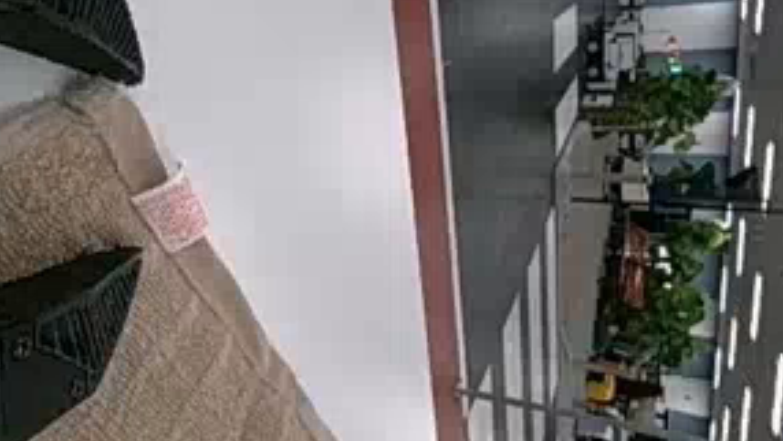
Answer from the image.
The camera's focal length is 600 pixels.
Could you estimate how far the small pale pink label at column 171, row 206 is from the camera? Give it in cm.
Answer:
around 20.5 centimeters
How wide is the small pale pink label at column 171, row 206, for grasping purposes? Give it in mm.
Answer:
around 19 millimeters
